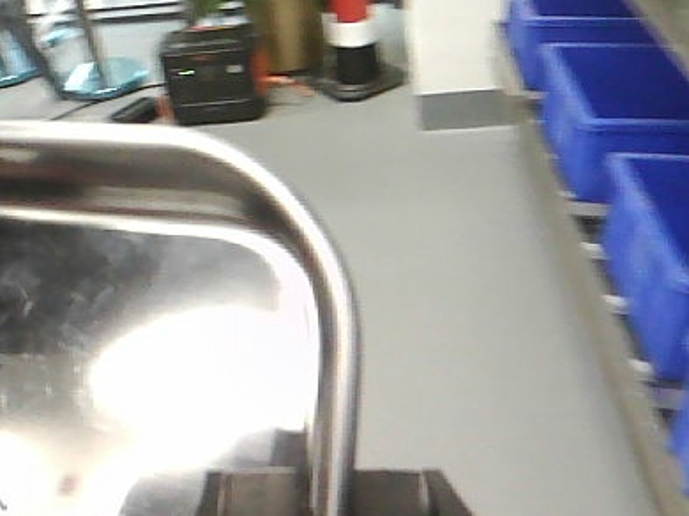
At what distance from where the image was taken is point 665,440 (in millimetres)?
1031

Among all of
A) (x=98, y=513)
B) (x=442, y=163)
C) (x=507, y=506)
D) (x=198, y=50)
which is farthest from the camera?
(x=198, y=50)

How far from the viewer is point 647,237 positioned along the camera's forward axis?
115.2 centimetres

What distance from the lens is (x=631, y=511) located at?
4.533 ft

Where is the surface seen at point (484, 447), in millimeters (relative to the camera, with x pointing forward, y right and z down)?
(1516, 243, 330)

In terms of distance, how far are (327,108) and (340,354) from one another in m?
2.605

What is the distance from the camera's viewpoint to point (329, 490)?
4.29 inches

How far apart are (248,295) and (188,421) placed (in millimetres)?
31

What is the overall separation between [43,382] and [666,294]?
101.5 centimetres

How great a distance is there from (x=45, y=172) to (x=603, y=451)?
1.423 metres

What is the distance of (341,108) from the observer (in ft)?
8.820

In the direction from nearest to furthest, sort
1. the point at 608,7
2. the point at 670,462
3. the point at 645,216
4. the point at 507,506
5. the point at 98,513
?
the point at 98,513
the point at 670,462
the point at 645,216
the point at 507,506
the point at 608,7

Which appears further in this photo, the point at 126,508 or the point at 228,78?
the point at 228,78

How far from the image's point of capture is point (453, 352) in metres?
1.722

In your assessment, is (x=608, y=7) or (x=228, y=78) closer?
(x=608, y=7)

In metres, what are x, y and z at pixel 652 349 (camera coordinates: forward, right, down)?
(1.156, 0.400, 0.119)

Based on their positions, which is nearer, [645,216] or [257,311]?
[257,311]

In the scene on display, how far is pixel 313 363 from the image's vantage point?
0.471 ft

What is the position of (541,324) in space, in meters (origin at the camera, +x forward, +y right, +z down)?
(1.769, 0.394, 0.133)

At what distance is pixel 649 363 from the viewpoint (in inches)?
45.79

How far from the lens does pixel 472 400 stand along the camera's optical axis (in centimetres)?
161.0

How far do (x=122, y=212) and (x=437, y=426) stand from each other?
1410mm

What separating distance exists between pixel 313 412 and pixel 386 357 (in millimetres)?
1612
